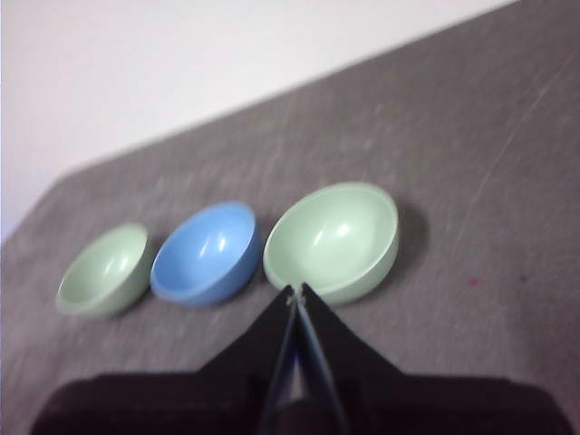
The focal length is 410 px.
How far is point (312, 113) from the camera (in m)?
0.684
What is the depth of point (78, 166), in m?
0.993
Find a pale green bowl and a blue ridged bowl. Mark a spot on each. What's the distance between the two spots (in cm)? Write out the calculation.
Pale green bowl: pixel (106, 268), depth ≈ 57.7 cm
Blue ridged bowl: pixel (206, 251), depth ≈ 52.2 cm
Difference in the image plane ≈ 15.4 cm
Depth difference = 57.7 − 52.2 = 5.5 cm
Distance = √(difference in the image plane² + depth difference²) = √(15.4² + 5.5²) = 16.4 cm
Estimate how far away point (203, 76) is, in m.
0.793
